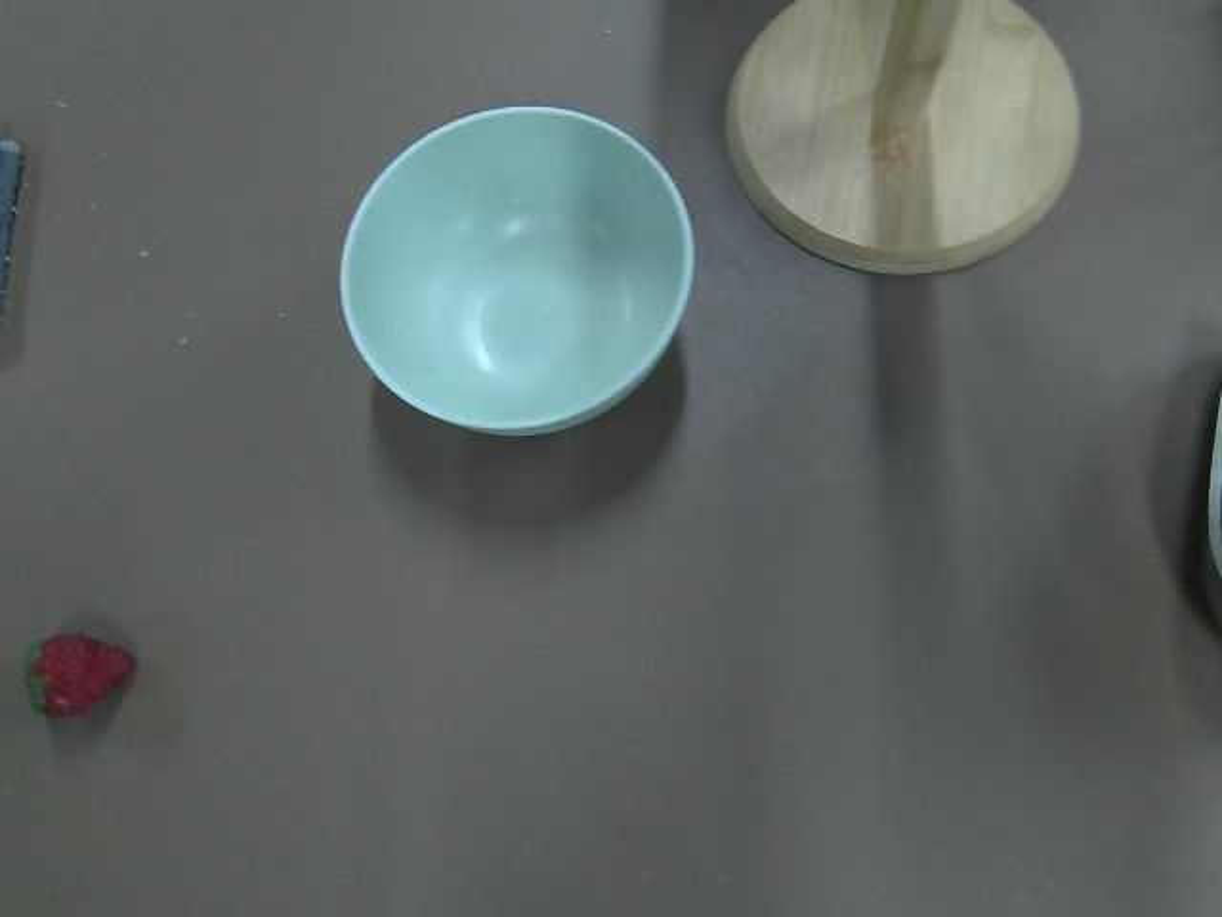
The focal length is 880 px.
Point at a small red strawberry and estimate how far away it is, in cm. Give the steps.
Position in the image: (73, 669)
Edges: (80, 635), (80, 711)
Span in pixels = 711 − 635 = 76 px
Real span ≈ 2.9 cm
Depth = focal length × real span ÷ span in pixels = 880 × 2.9 ÷ 76 = 33.6 cm
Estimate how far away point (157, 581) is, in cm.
36.7
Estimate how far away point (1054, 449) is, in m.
0.34
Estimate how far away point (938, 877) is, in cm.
30.5
